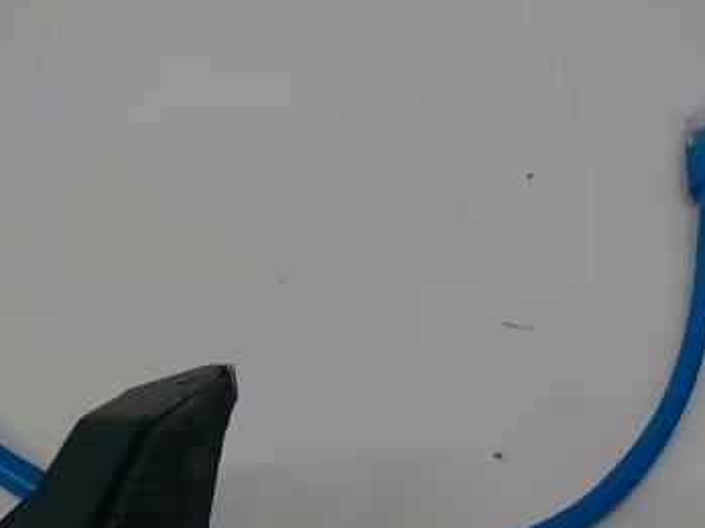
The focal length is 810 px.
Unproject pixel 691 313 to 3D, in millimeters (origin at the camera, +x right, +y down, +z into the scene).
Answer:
(81, 12, 185)

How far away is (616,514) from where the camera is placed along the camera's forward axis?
0.149 meters

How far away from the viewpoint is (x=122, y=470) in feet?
0.231

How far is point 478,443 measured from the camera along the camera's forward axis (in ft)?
0.522

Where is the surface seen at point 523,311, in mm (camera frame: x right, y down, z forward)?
(41, 11, 191)

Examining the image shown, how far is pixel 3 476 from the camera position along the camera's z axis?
13.5 cm

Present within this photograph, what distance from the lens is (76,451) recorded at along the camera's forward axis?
0.073m

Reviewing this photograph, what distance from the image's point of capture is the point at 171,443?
7.9 centimetres

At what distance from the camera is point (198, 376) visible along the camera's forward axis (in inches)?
3.78

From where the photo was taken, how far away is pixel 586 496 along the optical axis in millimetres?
149
